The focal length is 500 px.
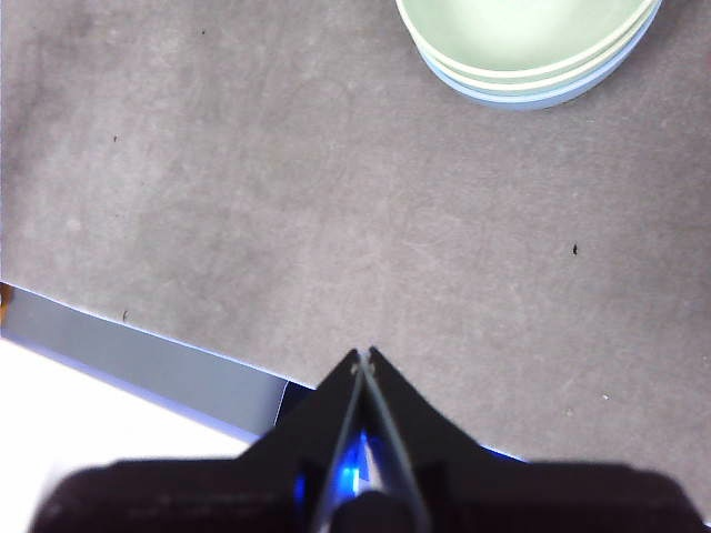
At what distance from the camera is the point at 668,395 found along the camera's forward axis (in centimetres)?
27.6

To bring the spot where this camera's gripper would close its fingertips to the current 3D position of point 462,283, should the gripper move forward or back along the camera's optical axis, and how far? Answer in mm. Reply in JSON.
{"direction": "forward", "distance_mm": 189}

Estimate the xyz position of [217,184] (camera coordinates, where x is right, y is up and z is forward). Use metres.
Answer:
(-0.118, 0.064, 0.401)

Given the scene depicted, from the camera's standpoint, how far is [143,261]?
1.370ft

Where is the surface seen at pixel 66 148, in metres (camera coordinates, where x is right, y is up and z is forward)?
(-0.276, 0.108, 0.467)

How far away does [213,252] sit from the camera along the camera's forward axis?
394 mm

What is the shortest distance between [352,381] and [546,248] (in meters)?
0.232

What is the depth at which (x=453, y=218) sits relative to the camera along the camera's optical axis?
331mm

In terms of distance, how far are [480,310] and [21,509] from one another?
432mm

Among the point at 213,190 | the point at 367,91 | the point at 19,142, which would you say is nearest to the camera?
the point at 367,91

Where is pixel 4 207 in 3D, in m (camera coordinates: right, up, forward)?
(-0.348, 0.056, 0.487)

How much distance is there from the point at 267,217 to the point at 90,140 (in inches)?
8.07

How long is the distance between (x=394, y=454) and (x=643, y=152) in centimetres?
28.0

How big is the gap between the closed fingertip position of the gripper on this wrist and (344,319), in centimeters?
21.6

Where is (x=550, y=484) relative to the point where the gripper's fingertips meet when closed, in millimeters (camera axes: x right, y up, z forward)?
(21, 2, -78)

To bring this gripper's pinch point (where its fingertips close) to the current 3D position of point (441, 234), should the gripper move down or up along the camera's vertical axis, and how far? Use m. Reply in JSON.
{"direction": "up", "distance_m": 0.046}

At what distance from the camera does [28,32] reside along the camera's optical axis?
51.0 cm

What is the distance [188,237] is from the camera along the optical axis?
405 mm

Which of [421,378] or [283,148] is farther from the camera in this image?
[283,148]

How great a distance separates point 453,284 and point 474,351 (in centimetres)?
4.4

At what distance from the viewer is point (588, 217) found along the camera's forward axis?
0.301 m

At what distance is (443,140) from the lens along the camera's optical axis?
34.0cm

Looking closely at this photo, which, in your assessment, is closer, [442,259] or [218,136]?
[442,259]

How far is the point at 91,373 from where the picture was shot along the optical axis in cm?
42.5

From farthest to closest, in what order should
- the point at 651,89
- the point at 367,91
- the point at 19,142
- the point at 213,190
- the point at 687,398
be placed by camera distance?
the point at 19,142, the point at 213,190, the point at 367,91, the point at 651,89, the point at 687,398

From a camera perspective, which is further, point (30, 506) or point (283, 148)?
point (30, 506)

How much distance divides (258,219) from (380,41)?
159 millimetres
